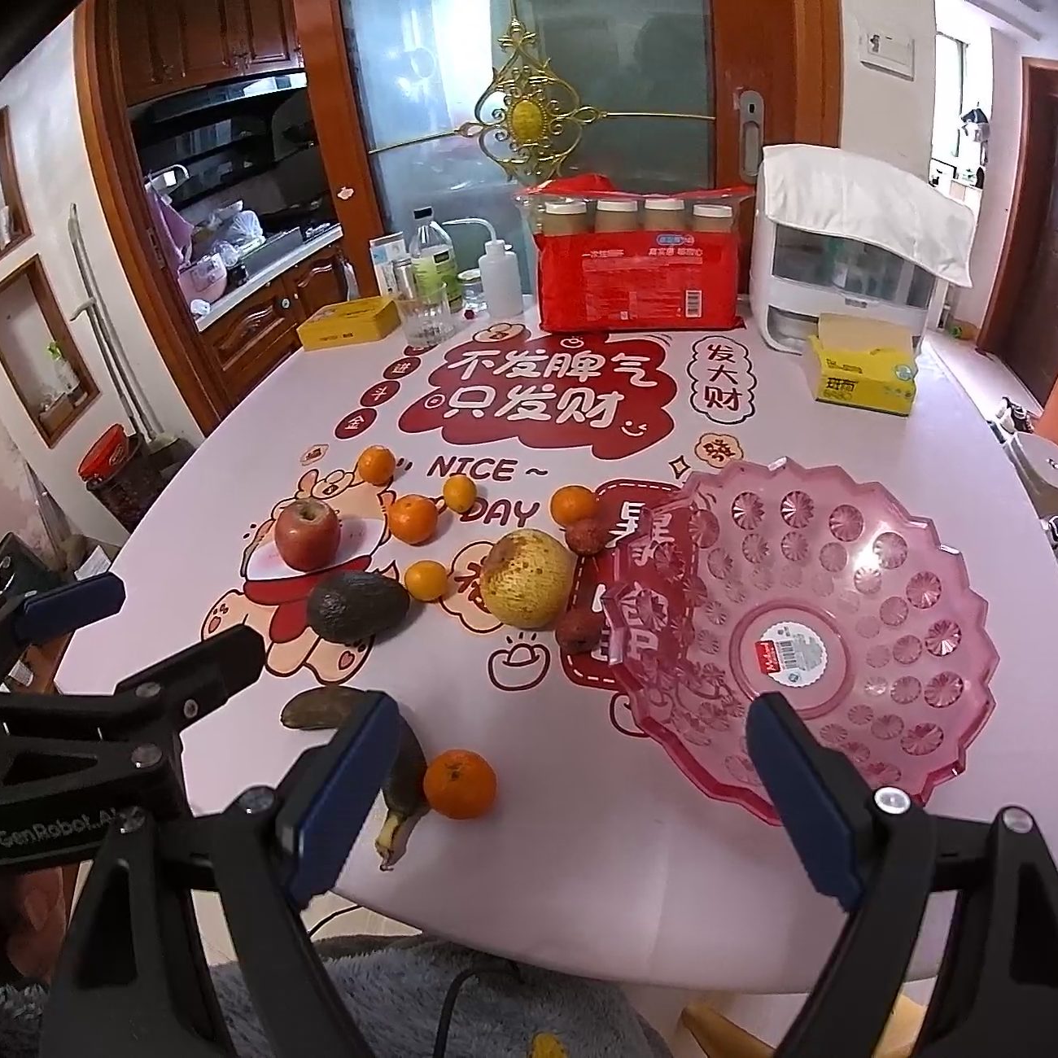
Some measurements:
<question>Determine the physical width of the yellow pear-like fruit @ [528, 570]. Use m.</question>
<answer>It measures about 0.064 meters.</answer>
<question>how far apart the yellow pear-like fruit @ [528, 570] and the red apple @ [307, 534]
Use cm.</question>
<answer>20.9 centimeters</answer>
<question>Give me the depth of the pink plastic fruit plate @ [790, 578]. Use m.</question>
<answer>The pink plastic fruit plate @ [790, 578] sits about 0.362 meters away.</answer>
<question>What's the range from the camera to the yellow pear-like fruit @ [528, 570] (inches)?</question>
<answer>Close to 13.1 inches.</answer>
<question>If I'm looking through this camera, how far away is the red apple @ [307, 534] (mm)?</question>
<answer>The red apple @ [307, 534] sits about 386 millimeters away.</answer>
